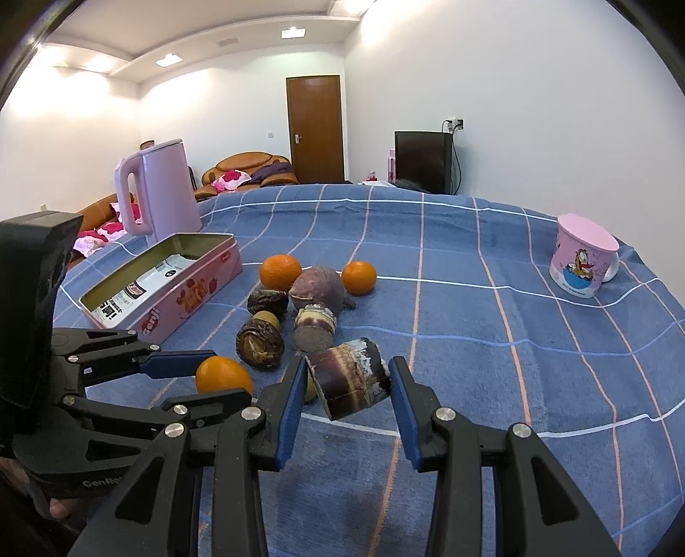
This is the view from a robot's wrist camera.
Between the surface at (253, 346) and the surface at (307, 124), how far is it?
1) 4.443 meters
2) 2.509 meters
1)
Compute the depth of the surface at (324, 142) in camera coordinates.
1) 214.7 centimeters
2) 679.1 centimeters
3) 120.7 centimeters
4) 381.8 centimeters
4)
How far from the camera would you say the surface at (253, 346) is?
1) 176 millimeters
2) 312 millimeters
1)
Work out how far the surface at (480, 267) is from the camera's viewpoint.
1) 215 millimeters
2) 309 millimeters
2)
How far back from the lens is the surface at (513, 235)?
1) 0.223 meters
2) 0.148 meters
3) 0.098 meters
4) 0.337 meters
4)
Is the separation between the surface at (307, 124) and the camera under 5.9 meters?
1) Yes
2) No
1)
